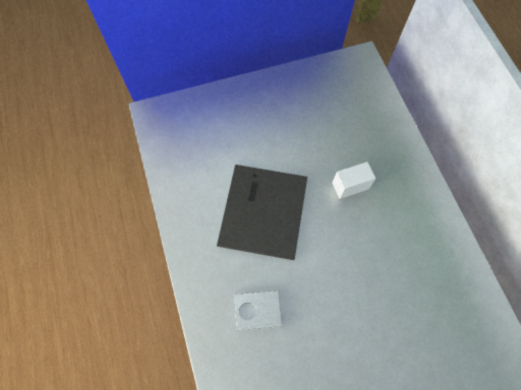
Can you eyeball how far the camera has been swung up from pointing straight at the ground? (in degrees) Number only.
22

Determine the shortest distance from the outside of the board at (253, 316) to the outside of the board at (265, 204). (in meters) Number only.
0.071

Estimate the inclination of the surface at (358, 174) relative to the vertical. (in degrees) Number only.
90

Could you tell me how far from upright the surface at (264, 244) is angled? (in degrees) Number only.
90

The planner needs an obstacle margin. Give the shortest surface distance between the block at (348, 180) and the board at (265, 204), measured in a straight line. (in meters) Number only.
0.057

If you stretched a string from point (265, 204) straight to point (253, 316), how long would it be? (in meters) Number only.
0.237

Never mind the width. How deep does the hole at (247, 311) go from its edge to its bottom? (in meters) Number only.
0.012

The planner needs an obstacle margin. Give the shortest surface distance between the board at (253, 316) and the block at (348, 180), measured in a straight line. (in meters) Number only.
0.249

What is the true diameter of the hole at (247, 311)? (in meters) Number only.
0.035

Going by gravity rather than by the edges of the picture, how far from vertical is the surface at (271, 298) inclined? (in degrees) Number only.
90

